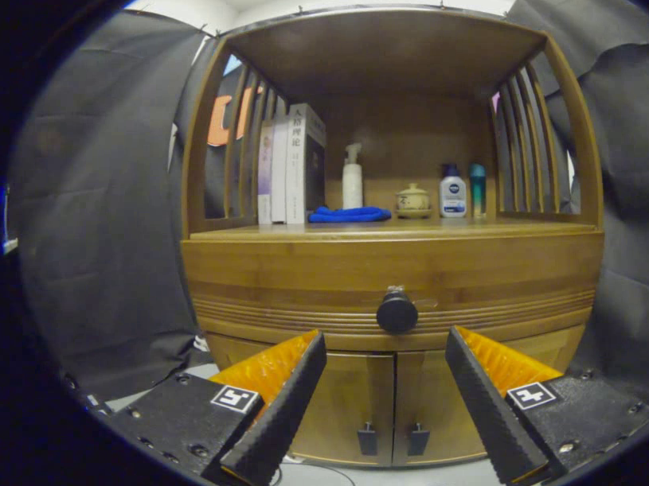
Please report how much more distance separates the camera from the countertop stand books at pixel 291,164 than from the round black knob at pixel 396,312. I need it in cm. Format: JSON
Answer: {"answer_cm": 25.0}
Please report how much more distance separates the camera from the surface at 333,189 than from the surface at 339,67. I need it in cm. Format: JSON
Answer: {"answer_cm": 19.9}
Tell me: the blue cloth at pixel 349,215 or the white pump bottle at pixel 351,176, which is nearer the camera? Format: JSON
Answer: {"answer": "blue cloth"}
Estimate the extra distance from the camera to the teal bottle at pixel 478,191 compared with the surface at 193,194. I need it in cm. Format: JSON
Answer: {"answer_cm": 19.8}
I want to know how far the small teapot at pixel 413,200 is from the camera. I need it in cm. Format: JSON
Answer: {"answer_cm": 50.2}
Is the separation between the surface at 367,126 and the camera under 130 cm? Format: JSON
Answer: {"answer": true}
